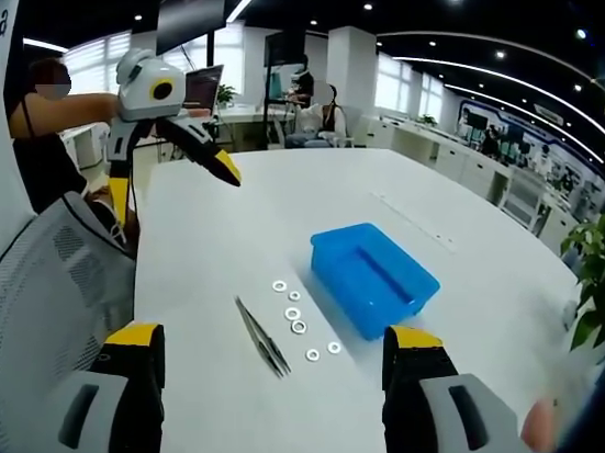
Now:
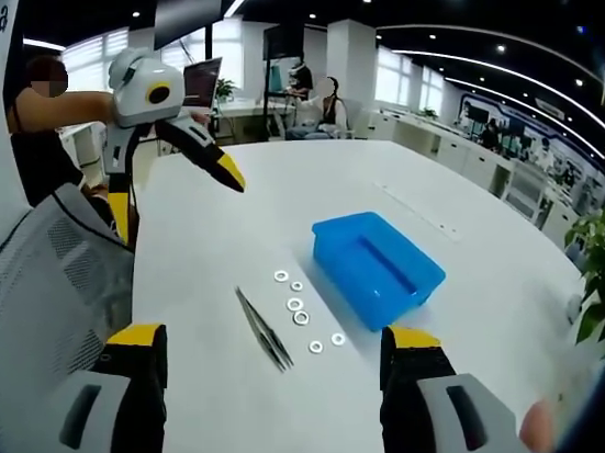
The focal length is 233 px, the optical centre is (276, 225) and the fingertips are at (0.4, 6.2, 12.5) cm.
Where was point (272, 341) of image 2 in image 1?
[271, 349]
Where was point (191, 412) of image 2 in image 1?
[190, 416]
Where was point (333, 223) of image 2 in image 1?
[331, 234]
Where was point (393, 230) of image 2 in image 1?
[390, 242]
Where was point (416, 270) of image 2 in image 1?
[412, 280]
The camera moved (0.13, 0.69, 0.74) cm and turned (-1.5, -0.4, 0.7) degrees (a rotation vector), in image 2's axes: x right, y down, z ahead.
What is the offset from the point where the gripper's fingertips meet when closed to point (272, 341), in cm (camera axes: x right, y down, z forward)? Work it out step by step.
In image 1: (271, 349)
Lens distortion: too large to triangulate
Estimated depth ≈ 22.8 cm
Right of the camera ≈ -0.4 cm
Down from the camera ≈ 12.5 cm
From the fingertips = (right, down, depth) - fingertips = (-0.4, 12.5, 22.8) - (0.4, 6.2, 12.5) = (-0.8, 6.3, 10.3) cm
Would closing now pinch that exact spot? no
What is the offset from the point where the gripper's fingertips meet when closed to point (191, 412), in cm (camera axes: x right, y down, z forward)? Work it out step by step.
In image 1: (190, 416)
Lens distortion: too large to triangulate
Estimated depth ≈ 15.1 cm
Right of the camera ≈ -7.8 cm
Down from the camera ≈ 17.3 cm
From the fingertips = (right, down, depth) - fingertips = (-7.8, 17.3, 15.1) - (0.4, 6.2, 12.5) = (-8.2, 11.1, 2.6) cm
Would closing now pinch that exact spot? no
